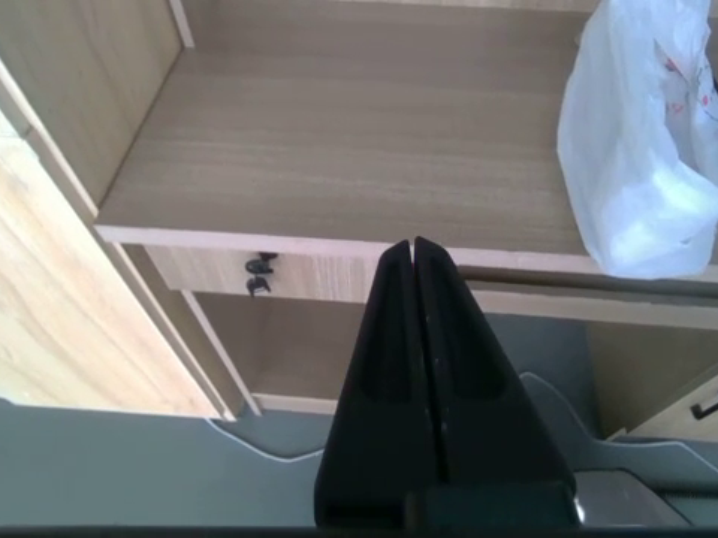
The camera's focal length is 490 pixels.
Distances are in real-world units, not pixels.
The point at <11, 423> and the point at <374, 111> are 1.14 meters apart.
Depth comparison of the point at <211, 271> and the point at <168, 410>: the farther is the point at <168, 410>.
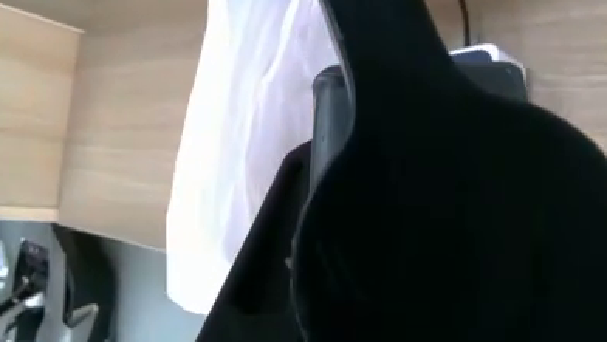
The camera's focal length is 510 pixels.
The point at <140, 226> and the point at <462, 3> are 0.52 meters apart.
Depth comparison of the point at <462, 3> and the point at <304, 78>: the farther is the point at <304, 78>.
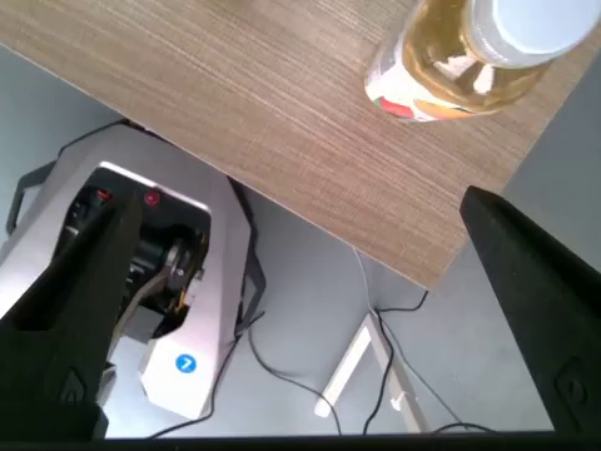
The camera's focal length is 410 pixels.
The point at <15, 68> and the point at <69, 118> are 0.18 meters apart.
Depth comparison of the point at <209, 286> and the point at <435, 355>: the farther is the point at <435, 355>.
